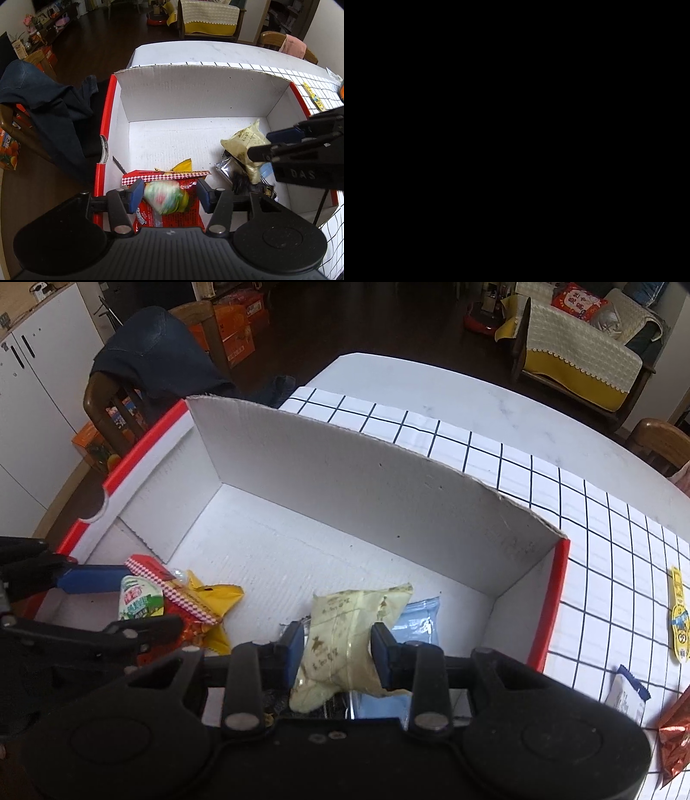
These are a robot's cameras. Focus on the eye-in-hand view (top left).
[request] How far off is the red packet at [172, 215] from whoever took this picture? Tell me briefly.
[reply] The red packet at [172, 215] sits 16.7 cm from the camera.
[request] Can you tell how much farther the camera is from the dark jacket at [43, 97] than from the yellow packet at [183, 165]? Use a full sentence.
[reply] Depth-wise, the dark jacket at [43, 97] exceeds the yellow packet at [183, 165] by 20.8 cm.
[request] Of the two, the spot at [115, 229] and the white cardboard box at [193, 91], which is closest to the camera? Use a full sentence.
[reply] Of the spot at [115, 229] and the white cardboard box at [193, 91], the camera is closer to the spot at [115, 229].
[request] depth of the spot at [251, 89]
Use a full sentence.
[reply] The spot at [251, 89] has a depth from the camera of 21.6 cm.
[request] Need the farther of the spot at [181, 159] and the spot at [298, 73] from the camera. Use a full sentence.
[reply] Depth comparison of the spot at [181, 159] and the spot at [298, 73]: the farther is the spot at [298, 73].
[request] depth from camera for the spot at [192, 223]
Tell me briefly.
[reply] The depth of the spot at [192, 223] is 16.8 cm.
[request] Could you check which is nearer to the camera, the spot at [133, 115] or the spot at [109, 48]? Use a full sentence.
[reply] Comparing how far the spot at [133, 115] and the spot at [109, 48] are from the camera, the nearer is the spot at [133, 115].
